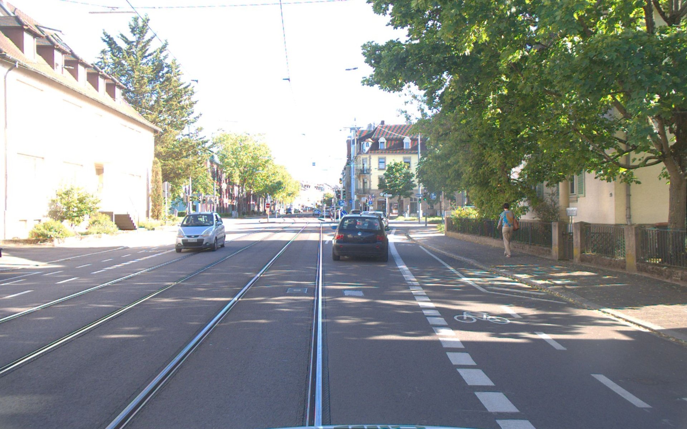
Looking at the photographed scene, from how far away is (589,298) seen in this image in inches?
414

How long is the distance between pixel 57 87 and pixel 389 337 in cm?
2793

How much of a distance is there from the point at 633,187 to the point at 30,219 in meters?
24.9

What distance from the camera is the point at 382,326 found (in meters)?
7.74

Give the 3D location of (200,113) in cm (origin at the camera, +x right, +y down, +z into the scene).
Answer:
(-1324, -834, 5168)

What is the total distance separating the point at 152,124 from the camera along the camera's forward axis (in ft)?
166

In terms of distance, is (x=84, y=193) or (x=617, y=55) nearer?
(x=617, y=55)

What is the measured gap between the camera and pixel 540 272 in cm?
1414

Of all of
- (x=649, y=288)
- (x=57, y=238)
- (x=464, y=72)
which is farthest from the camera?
(x=57, y=238)

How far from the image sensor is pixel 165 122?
47.2m

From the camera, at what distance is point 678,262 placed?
11836mm

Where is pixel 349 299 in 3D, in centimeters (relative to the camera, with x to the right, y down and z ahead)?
(1, 146, 1004)

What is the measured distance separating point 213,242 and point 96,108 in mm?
16857

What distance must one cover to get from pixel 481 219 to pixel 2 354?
72.8ft

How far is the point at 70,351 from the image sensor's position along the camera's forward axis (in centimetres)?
643

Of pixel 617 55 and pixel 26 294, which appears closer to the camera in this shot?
pixel 617 55

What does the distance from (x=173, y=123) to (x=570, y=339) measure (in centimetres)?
4654

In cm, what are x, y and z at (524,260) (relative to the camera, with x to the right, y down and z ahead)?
(533, 143, 1757)

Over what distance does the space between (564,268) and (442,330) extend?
830cm

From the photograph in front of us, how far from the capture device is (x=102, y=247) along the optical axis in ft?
86.0

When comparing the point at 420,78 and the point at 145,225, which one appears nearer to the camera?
the point at 420,78

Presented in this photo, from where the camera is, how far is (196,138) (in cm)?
5123

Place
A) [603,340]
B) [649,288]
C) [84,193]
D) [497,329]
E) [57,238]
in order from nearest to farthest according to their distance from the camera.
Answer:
[603,340] < [497,329] < [649,288] < [57,238] < [84,193]
